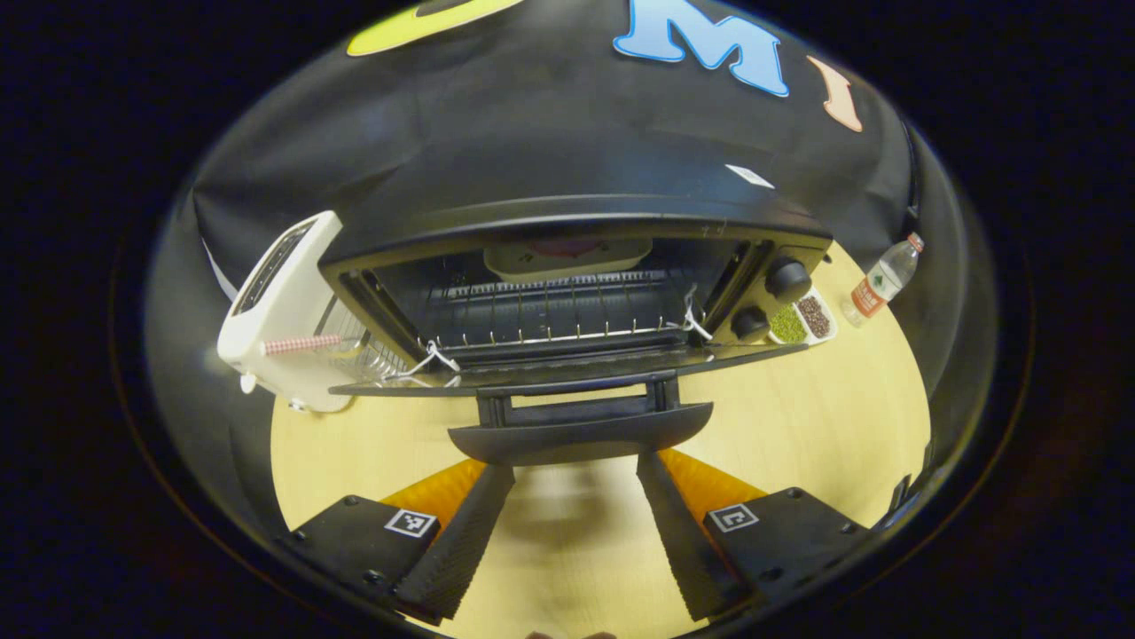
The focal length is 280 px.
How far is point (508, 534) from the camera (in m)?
0.177
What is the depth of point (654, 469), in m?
0.111
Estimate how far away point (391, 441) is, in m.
0.222
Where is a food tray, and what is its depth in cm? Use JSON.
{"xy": [567, 258], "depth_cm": 26.4}
